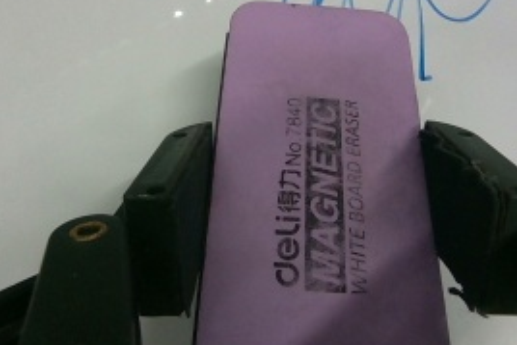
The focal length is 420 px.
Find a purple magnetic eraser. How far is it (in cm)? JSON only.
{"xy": [321, 301], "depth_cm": 7.5}
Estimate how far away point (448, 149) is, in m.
0.083
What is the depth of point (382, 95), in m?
0.096
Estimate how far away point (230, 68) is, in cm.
9.6
